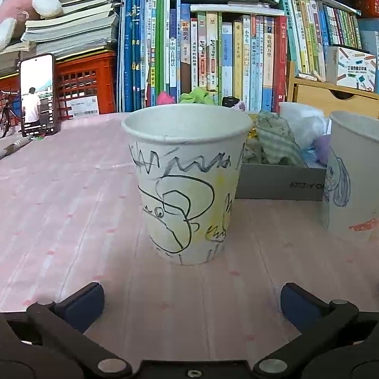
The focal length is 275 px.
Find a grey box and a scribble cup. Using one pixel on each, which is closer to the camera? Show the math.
Grey box: at (280, 181), depth ≈ 22.9 cm
Scribble cup: at (186, 183), depth ≈ 13.7 cm
Comparison: 13.7 < 22.9
Answer: scribble cup
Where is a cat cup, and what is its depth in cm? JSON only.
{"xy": [366, 175], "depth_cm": 16.0}
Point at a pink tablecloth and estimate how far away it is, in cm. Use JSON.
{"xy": [30, 216], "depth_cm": 22.1}
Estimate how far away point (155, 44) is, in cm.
47.5
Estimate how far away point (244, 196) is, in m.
0.242
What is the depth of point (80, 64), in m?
0.440
